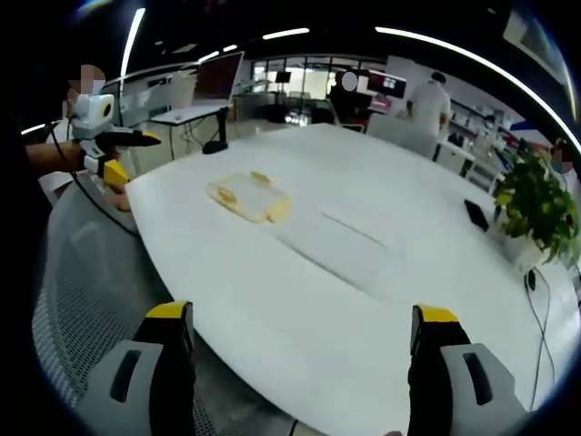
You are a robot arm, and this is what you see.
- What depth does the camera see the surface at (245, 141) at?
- 71.8 cm
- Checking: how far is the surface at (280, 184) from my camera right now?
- 44.7 cm
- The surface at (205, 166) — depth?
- 51.9 cm
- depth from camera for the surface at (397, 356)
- 15.8 cm
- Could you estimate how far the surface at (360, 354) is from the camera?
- 16.7 cm
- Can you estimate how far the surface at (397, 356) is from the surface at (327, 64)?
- 574.6 cm
